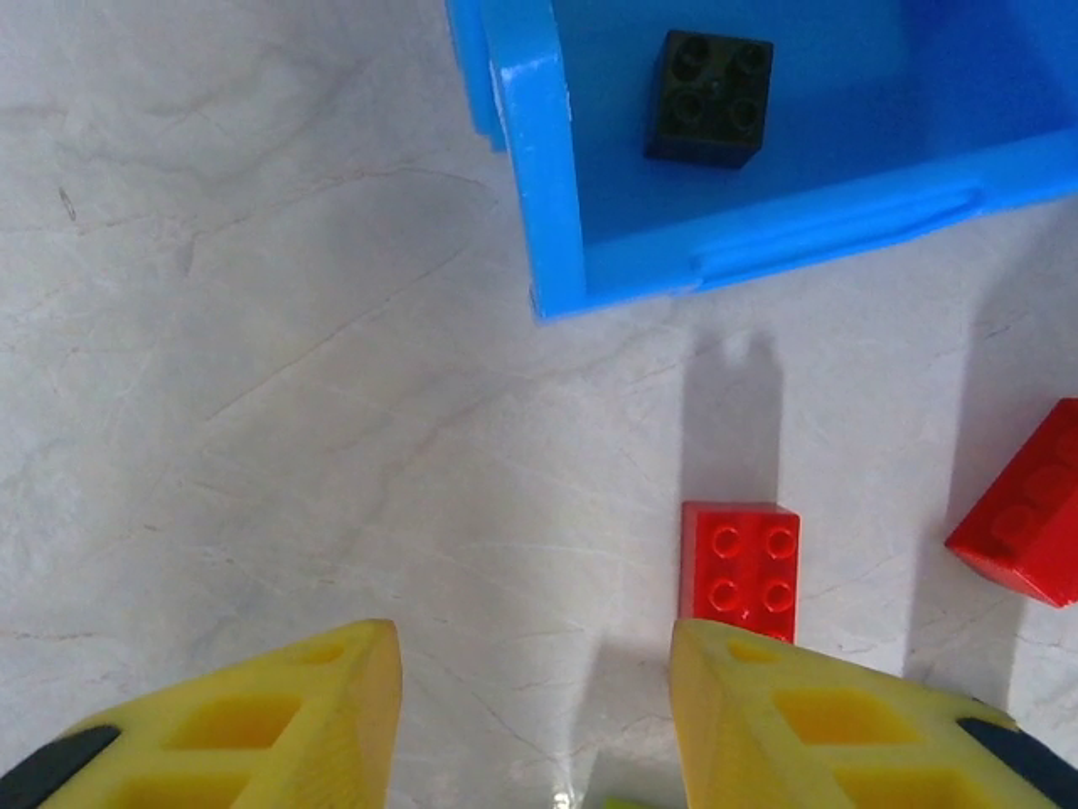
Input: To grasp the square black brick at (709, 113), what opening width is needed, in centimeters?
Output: 3.2 cm
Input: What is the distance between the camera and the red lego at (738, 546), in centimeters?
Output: 19.5 cm
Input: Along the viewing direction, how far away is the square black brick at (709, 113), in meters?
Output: 0.194 m
